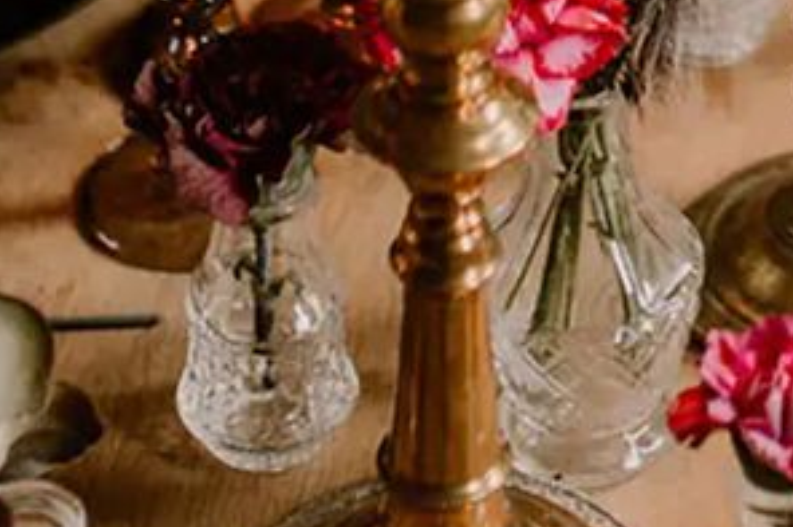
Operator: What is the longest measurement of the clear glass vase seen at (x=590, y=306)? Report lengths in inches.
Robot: 3.8 in
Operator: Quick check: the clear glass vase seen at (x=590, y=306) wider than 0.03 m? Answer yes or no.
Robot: yes
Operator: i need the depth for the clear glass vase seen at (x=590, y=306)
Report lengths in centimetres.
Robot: 109.8 cm
